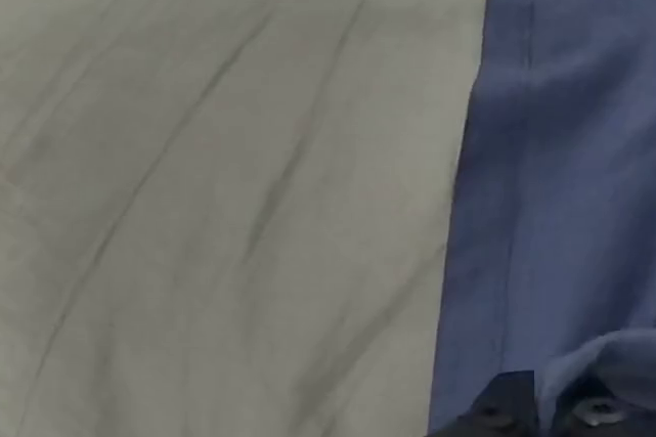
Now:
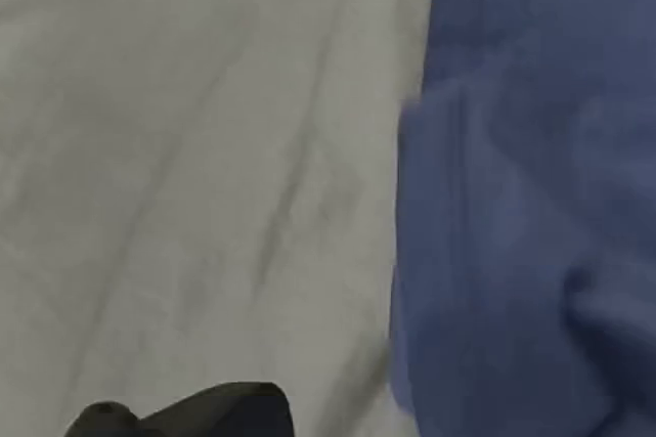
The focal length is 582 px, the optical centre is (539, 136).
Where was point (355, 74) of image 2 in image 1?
[368, 64]
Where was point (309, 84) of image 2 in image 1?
[324, 69]
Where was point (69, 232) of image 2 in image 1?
[77, 183]
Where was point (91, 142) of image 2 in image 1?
[111, 105]
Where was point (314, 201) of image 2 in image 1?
[318, 171]
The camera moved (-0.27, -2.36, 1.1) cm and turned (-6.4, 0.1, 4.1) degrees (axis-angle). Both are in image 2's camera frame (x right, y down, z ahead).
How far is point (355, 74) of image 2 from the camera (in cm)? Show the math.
Match in image 1: (368, 64)
Lens distortion: small
Corrected for the turn = (368, 64) rotated by (6.4, -0.1, -4.1) degrees = (356, 10)
Disparity in y = 10 − 74 = -64 px
Pixels from centre = 10 − 136 = -126 px
Depth = (focal length × move down − pixels from centre × move ahead) ÷ disparity = (582 × (-2.36) − (-126) × 1.1) ÷ (-64) = (-1373.52 − (-138.6)) ÷ (-64) = -1234.92 ÷ (-64) = 19.3 cm
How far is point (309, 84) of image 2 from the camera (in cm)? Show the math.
Match in image 1: (324, 69)
Lens distortion: too large to triangulate
Depth by eye ≈ 19.1 cm
